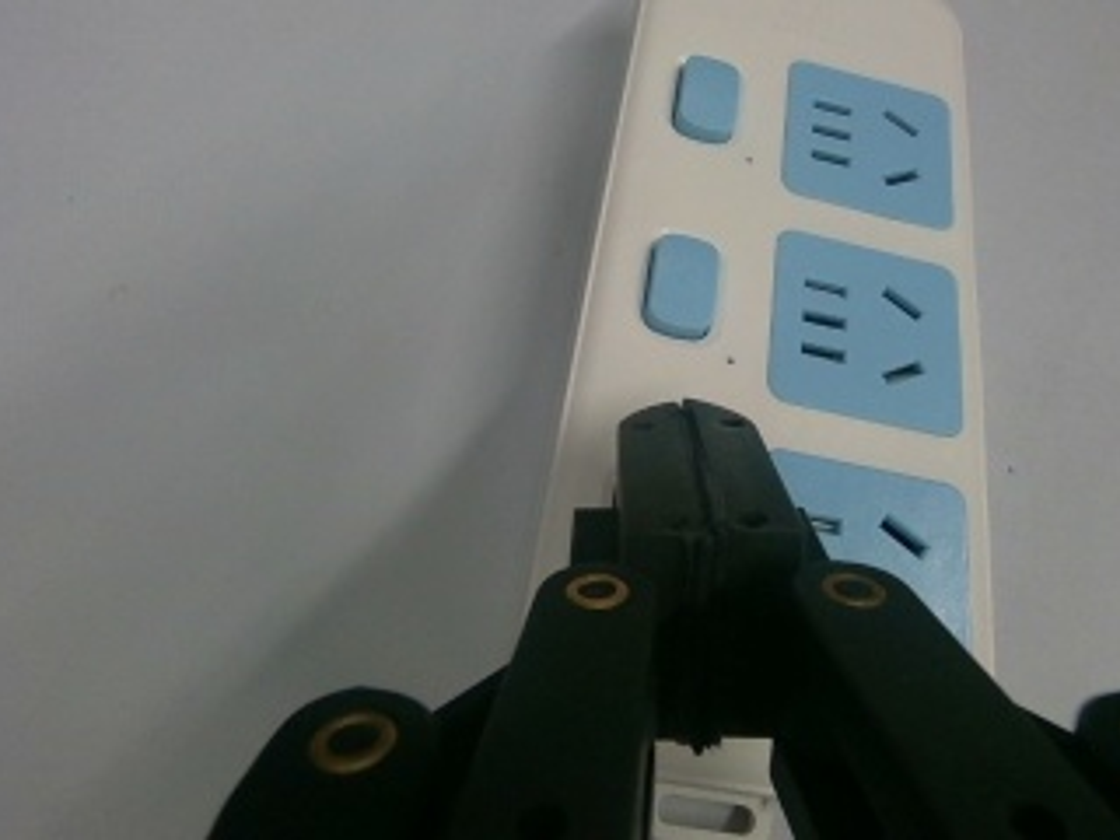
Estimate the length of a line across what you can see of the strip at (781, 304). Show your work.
Actual size ≈ 6.9 cm
Opposite edges: (590, 274), (977, 336)
Apparent size = √((977 - 590)² + (336 - 274)²) = 392 px
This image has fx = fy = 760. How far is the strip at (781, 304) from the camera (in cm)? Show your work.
Depth = focal length × actual size / apparent size = 760 × 6.9 / 392 = 13.4 cm
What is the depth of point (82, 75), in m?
0.154
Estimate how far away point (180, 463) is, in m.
0.130
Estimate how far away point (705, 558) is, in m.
0.077
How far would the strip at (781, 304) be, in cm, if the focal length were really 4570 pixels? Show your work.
Depth = focal length × actual size / apparent size = 4570 × 6.9 / 392 = 80.4 cm
